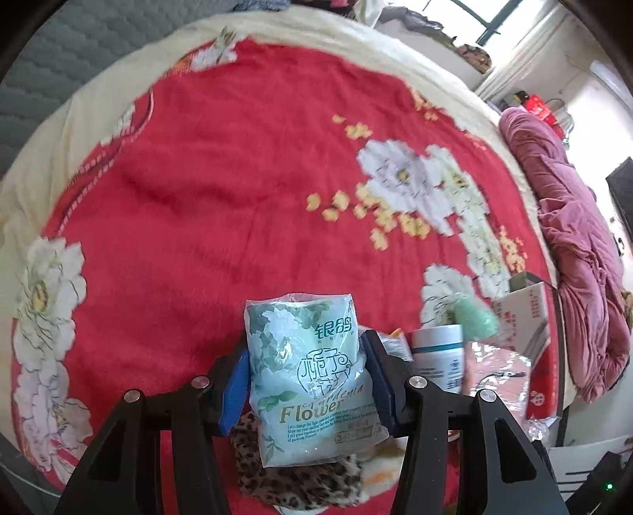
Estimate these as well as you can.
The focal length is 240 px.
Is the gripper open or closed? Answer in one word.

Open

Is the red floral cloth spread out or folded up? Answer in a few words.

It is spread out.

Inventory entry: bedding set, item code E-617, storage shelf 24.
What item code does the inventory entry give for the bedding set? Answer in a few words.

Item code E-617

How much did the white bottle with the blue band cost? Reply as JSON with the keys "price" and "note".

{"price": null, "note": "The photo can't show what the bottle cost."}

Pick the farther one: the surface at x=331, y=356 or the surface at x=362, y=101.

The surface at x=362, y=101

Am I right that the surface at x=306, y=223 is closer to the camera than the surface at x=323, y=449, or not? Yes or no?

No

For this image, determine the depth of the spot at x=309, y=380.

3.4 inches

